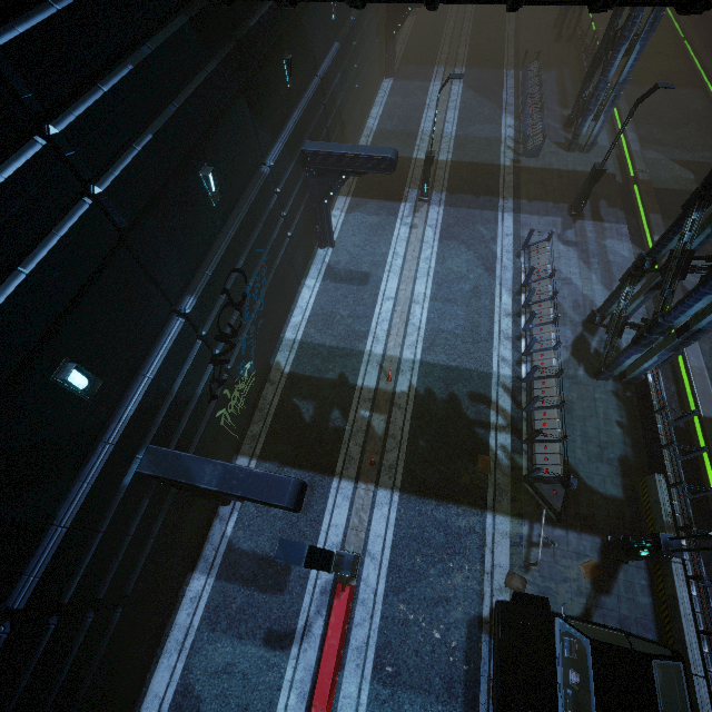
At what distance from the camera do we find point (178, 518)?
32.5 ft

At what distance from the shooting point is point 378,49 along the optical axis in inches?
909

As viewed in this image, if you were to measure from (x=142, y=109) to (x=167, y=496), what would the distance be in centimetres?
833

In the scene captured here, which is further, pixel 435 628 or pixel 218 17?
pixel 435 628

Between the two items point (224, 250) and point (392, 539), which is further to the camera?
point (392, 539)

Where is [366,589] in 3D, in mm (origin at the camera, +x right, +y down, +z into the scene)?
(310, 6838, 10445)

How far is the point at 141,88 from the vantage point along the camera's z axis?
621cm

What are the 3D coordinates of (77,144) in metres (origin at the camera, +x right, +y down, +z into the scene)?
(-4.14, -3.15, 5.29)

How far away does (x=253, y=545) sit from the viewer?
36.6 feet

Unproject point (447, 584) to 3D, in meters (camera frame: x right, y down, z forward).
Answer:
(2.68, 6.68, 10.40)

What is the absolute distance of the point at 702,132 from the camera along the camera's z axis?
75.0ft

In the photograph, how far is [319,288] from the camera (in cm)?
1638

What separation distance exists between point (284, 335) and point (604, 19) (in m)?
42.9

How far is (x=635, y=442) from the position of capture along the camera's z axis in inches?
480

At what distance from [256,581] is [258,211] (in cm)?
1123

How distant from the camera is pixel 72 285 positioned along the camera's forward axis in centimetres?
558

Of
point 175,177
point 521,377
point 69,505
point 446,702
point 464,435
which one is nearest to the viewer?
point 69,505

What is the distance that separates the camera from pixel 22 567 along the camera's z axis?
586 cm

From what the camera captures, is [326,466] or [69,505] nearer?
[69,505]

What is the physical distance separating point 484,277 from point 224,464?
13.6 meters

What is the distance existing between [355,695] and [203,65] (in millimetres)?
15688

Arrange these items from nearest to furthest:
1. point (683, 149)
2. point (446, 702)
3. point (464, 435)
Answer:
point (446, 702) → point (464, 435) → point (683, 149)

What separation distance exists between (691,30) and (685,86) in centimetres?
792
